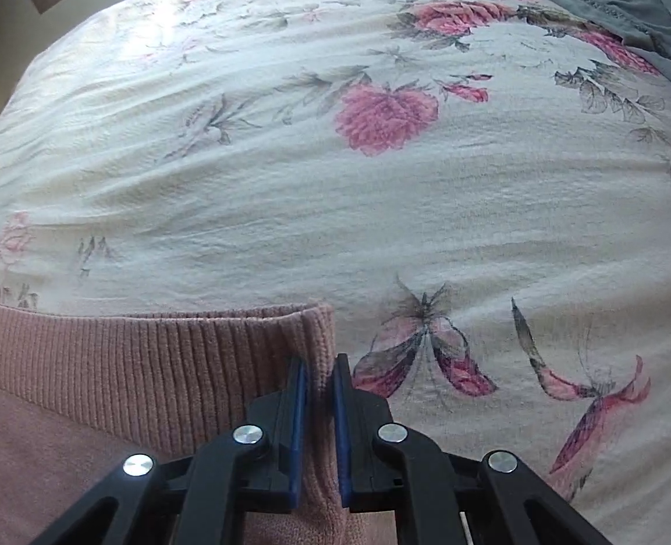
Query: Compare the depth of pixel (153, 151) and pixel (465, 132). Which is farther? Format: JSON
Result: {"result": "pixel (153, 151)"}
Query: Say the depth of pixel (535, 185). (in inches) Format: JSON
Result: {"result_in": 7.6}
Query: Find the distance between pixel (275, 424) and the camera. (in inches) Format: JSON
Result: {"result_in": 3.2}
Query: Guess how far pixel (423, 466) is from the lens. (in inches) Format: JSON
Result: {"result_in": 2.6}
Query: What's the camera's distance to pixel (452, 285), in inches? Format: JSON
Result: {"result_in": 7.2}
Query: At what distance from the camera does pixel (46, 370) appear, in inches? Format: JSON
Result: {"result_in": 6.4}
